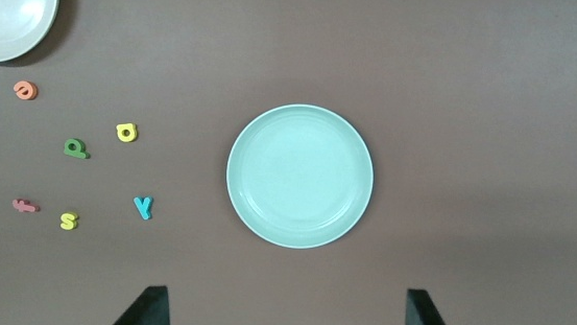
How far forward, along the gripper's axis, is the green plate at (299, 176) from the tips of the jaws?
About 40.6 cm.
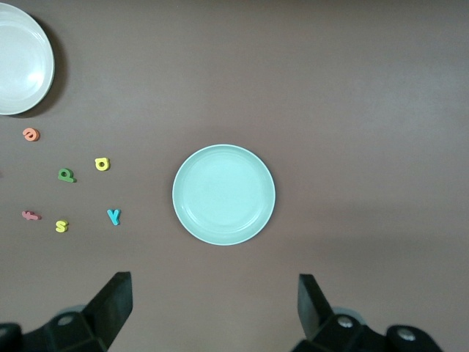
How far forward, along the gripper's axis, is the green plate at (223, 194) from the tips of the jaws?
About 40.6 cm.
